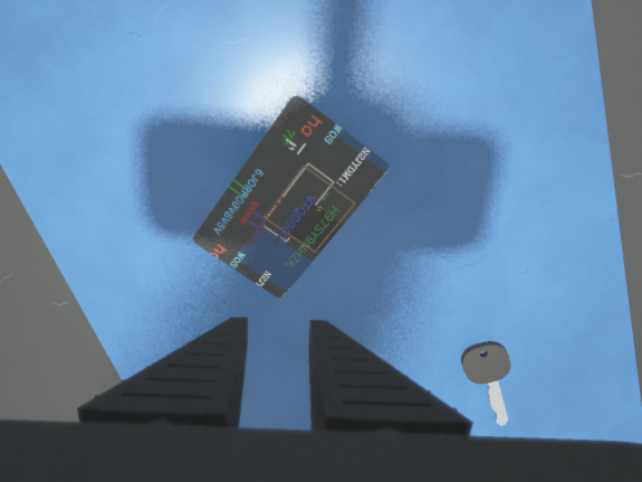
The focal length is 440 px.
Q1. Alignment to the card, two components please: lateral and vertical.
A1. 0.004 meters right / 0.004 meters up

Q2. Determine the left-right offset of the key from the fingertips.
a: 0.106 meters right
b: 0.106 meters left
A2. a

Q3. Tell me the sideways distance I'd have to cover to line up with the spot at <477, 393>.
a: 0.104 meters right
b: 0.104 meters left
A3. a

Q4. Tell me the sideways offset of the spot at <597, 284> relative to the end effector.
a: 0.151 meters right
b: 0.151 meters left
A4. a

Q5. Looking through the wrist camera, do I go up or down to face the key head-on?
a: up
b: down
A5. b

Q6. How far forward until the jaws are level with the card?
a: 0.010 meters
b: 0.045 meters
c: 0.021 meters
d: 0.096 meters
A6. d

